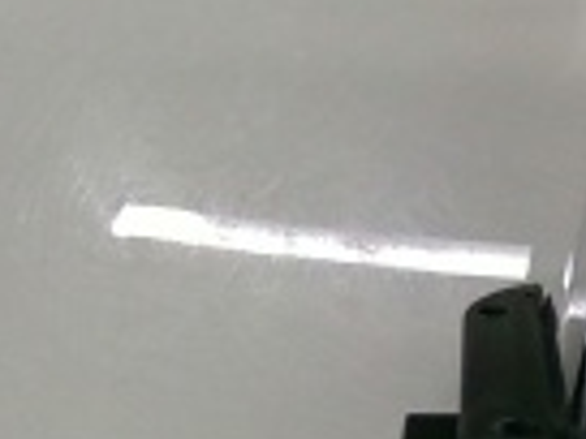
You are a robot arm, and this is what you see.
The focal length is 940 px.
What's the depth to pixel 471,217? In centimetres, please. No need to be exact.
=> The depth is 12 centimetres.
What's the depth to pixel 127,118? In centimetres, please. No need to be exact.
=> The depth is 17 centimetres.
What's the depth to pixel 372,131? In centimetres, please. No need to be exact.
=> The depth is 14 centimetres.
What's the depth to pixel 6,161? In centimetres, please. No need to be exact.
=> The depth is 18 centimetres.
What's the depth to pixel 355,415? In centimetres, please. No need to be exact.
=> The depth is 12 centimetres.
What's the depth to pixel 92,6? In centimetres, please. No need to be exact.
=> The depth is 18 centimetres.
